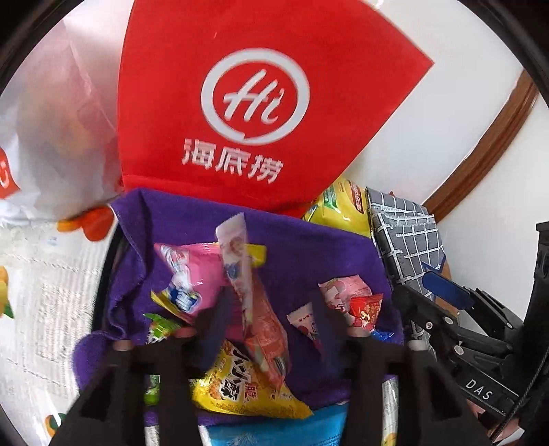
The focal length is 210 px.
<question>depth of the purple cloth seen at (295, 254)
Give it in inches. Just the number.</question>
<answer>10.4</answer>
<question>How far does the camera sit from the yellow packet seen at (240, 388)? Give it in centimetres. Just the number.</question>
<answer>11.9</answer>
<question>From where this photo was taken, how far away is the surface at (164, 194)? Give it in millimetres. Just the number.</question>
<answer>196</answer>
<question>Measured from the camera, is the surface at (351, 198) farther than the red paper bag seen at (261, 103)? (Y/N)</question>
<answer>Y</answer>
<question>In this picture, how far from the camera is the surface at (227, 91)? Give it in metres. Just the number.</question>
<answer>0.127</answer>
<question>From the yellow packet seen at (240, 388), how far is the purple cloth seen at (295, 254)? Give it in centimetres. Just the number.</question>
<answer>17.6</answer>
